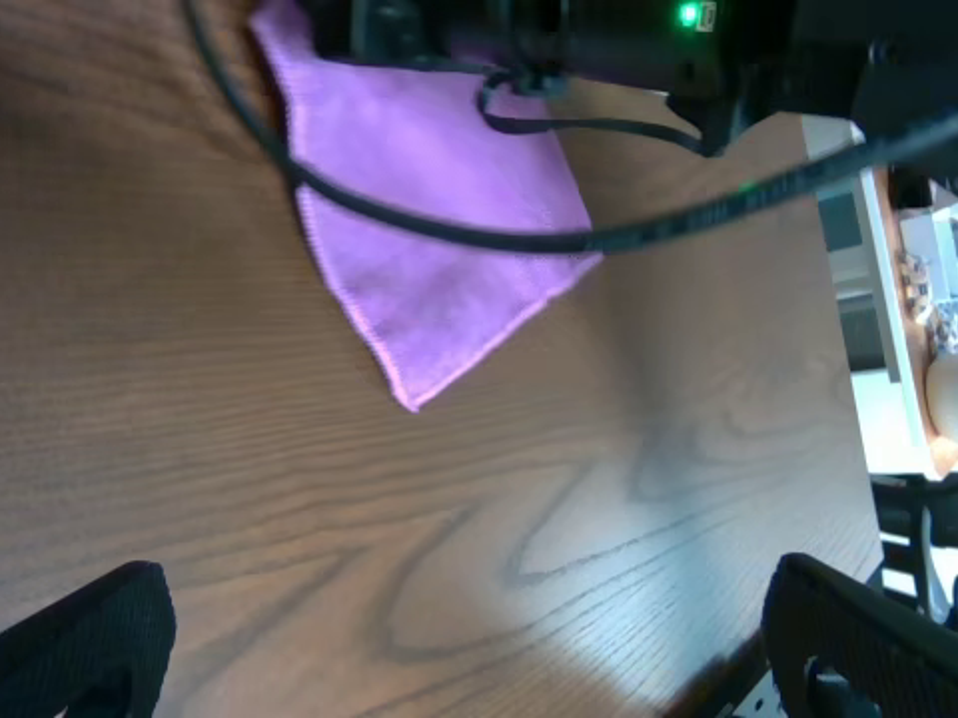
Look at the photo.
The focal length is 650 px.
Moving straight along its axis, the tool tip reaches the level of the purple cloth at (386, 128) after 29 centimeters.
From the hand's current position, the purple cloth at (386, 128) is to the left.
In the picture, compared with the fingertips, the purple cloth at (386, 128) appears higher.
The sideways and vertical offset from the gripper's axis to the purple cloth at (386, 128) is 4 centimeters left and 3 centimeters up.
